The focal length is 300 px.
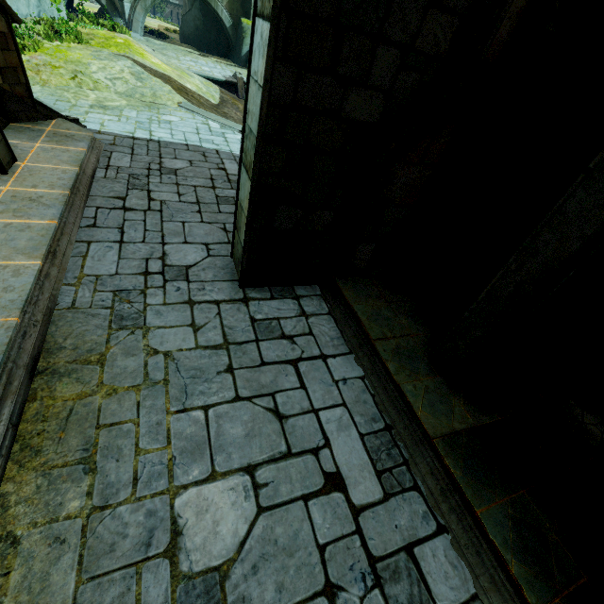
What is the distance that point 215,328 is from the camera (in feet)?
15.1

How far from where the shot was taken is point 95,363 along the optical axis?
12.4ft

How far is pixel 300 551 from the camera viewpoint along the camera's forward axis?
114 inches

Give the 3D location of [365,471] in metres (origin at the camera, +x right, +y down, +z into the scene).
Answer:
(0.76, 2.01, 3.59)

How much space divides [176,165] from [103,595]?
8.88 meters

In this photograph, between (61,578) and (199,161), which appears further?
(199,161)

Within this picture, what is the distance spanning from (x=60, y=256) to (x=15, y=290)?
110 centimetres

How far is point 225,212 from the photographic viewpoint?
7234mm

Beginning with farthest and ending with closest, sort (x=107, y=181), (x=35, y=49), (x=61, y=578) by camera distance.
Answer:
(x=35, y=49) → (x=107, y=181) → (x=61, y=578)

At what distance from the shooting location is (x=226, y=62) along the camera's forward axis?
2525 cm

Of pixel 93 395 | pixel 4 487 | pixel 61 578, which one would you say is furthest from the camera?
pixel 93 395

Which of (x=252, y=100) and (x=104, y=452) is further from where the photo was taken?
(x=252, y=100)

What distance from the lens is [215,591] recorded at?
101 inches

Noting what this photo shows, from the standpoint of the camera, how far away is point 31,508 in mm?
2682

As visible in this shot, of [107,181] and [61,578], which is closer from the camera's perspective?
[61,578]

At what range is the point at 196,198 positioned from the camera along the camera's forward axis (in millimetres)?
7445

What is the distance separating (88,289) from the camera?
461 centimetres

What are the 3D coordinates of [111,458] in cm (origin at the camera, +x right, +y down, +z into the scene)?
(-195, 160, 310)

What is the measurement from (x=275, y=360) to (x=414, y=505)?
245cm

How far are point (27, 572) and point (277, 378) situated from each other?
281 cm

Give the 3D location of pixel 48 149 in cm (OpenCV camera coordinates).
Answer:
(-577, -347, 688)

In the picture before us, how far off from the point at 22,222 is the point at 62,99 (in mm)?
8441

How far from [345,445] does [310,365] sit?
1214mm
